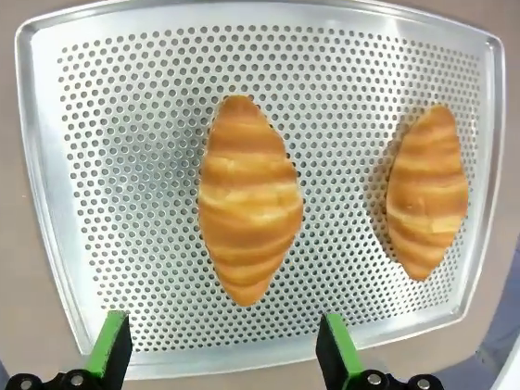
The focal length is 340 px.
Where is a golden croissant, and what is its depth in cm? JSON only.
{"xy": [251, 204], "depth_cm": 19.5}
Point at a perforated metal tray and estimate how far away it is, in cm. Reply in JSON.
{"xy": [123, 79], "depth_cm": 20.5}
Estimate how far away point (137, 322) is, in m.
0.272
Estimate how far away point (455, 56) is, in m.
0.212
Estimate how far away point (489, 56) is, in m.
0.210
